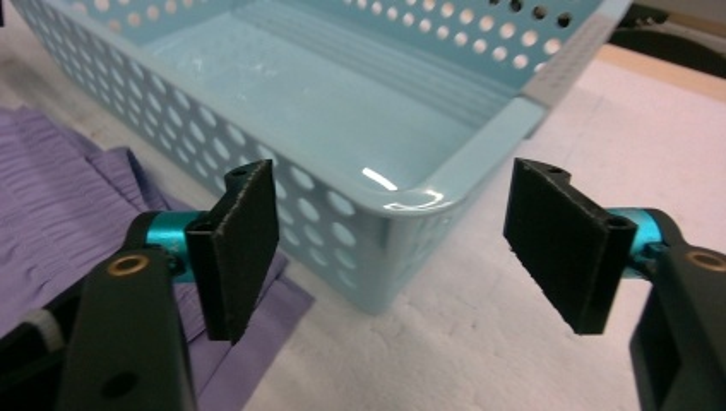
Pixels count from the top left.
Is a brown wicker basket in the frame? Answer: No.
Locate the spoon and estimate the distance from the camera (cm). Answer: I don't see any spoon in this image.
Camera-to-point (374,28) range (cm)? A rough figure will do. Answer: 30 centimeters.
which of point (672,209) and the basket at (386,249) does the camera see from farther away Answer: Point (672,209).
